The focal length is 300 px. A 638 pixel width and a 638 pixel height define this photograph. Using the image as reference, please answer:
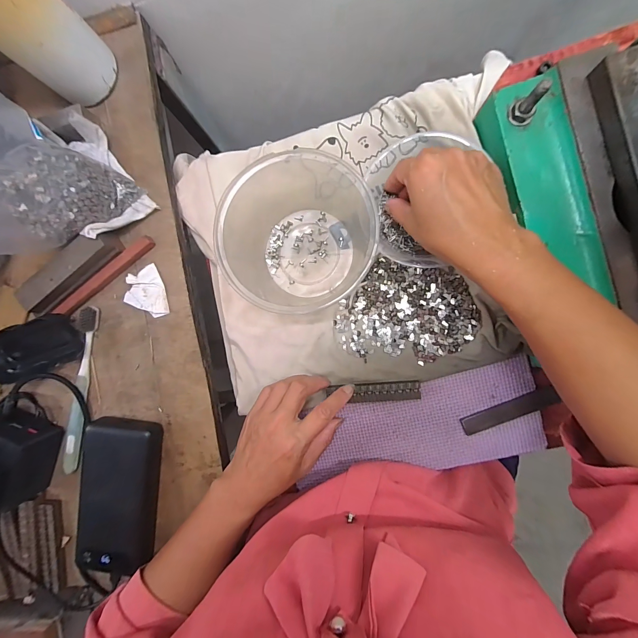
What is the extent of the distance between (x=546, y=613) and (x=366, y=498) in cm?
13.9

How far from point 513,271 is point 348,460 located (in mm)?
250

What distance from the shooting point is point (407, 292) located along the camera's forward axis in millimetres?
309

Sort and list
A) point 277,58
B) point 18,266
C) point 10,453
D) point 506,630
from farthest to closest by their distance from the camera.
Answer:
point 277,58
point 18,266
point 10,453
point 506,630

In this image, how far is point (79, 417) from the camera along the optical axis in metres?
0.323

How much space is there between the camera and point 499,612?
0.190 metres

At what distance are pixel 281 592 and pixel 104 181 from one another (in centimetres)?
37.6

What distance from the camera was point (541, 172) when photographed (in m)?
0.259

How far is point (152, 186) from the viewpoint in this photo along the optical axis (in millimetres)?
320

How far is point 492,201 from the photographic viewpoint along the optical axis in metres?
0.214

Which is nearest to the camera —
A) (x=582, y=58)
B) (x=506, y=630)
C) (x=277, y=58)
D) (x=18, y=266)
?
(x=506, y=630)

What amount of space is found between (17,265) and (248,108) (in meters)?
0.390

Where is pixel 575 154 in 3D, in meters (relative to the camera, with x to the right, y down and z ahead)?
(0.212, -0.136, 0.248)

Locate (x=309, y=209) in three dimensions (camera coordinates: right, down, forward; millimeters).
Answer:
(-11, -123, 338)

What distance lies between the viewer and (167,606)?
263 mm

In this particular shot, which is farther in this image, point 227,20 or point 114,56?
point 227,20

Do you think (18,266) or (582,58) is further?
(18,266)

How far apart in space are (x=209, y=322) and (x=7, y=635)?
48.5 centimetres

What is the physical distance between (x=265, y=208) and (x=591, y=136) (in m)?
0.287

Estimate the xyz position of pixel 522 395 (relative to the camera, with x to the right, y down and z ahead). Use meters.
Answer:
(0.210, 0.078, 0.309)

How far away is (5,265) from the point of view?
0.336 metres

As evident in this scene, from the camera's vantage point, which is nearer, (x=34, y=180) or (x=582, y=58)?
(x=582, y=58)

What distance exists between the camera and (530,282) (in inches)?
7.93
